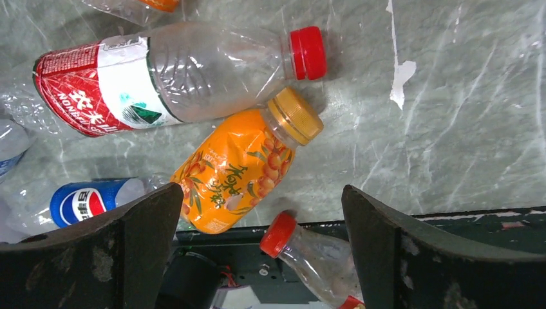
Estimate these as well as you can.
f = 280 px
Prompt: Identify whether the orange-tinted bottle @ (x=235, y=167) is left or right of the gripper in the image. Return JSON.
Response: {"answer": "left"}

